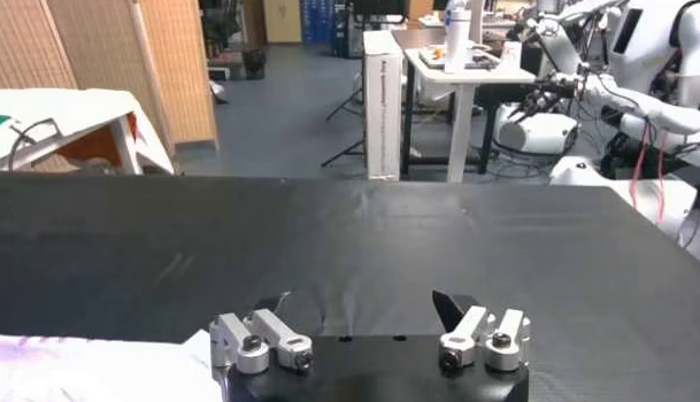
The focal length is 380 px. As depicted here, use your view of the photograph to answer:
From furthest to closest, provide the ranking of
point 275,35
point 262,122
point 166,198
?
point 275,35 → point 262,122 → point 166,198

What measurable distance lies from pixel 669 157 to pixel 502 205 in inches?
68.33

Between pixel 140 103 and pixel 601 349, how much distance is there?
2.45 m

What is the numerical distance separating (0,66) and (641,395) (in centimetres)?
282.0

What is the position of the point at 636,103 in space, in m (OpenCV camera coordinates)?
(1.014, -0.343, 1.349)

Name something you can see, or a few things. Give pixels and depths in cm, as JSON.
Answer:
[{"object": "T-shirt", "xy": [81, 378], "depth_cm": 31.1}]

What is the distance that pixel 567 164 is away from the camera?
194.2 centimetres

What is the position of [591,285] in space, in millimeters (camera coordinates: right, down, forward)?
(262, 92, 409)

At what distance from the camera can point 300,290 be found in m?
0.41

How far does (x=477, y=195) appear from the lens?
0.58 meters

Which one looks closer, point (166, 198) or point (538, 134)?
point (166, 198)

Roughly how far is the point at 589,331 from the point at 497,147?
2.54 meters

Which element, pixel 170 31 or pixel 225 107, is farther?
pixel 225 107

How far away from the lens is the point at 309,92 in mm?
4287

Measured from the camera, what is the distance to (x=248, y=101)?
3989 millimetres

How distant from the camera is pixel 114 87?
216.8cm

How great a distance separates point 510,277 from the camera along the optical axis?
421 millimetres

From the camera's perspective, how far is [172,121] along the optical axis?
2.50 m
